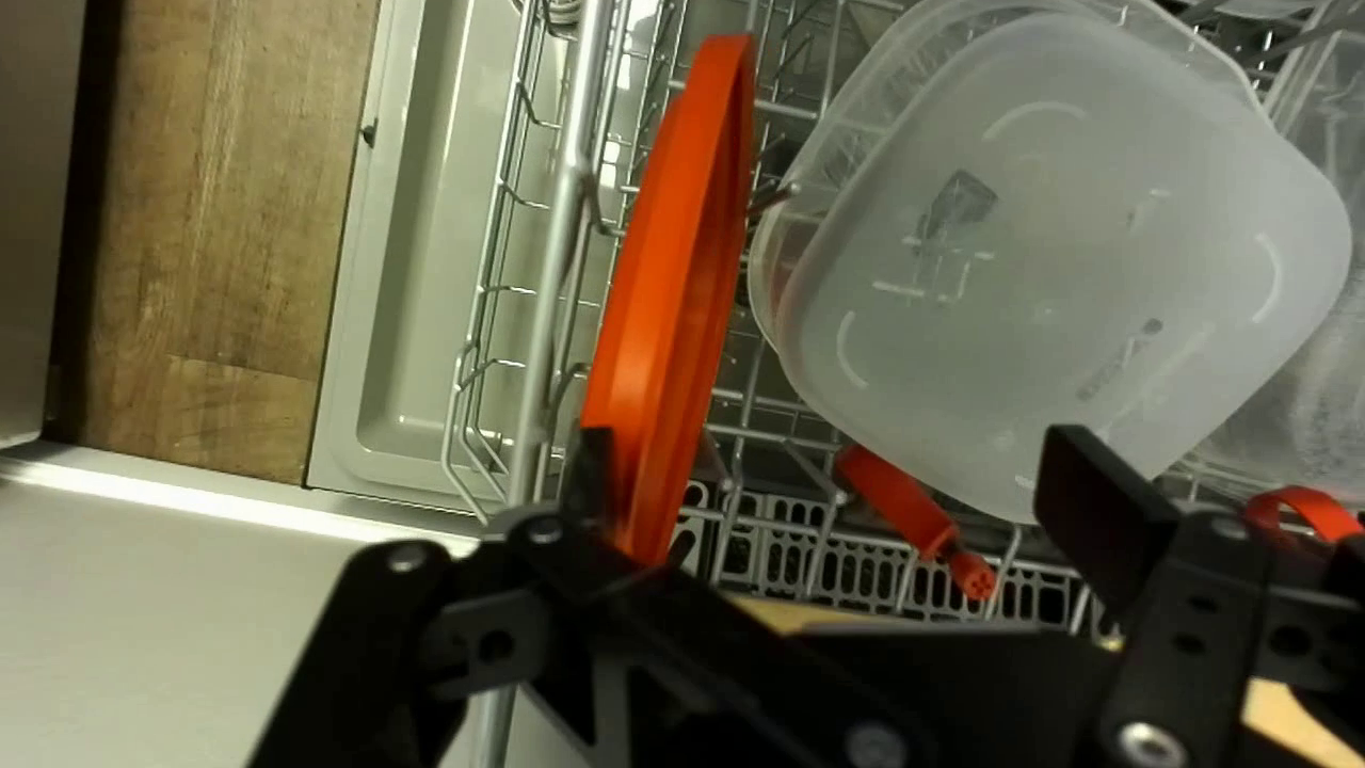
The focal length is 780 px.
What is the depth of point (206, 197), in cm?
78.0
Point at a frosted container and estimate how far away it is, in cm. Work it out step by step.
Location: (1066, 246)
Endpoints: (889, 461), (1202, 44)
Size in the image = √((1202 - 889)² + (461 - 44)²) = 521 px
True size ≈ 16.4 cm
Distance = focal length · true size / size in the image = 780 · 16.4 / 521 = 24.6 cm
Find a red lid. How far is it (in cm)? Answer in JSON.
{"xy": [672, 308], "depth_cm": 18.6}
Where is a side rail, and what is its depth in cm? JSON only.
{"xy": [561, 255], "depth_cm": 17.2}
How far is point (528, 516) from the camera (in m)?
0.117
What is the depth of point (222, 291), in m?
0.790
